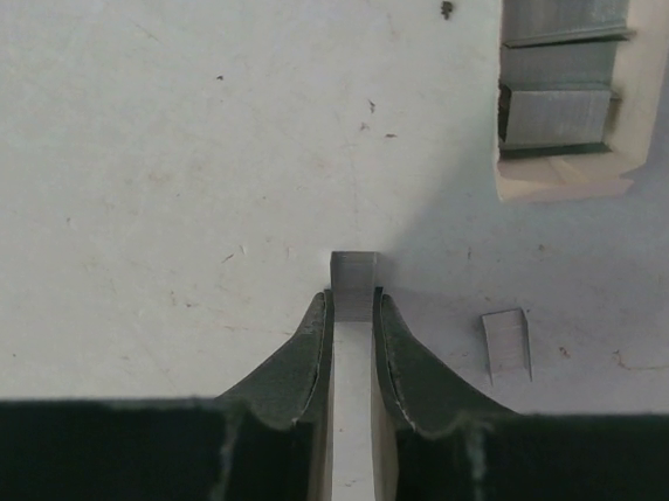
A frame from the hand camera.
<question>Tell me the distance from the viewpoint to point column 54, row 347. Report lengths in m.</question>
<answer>0.169</answer>
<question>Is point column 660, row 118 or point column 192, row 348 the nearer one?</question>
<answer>point column 660, row 118</answer>
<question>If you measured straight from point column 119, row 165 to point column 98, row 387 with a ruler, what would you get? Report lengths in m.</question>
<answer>0.087</answer>
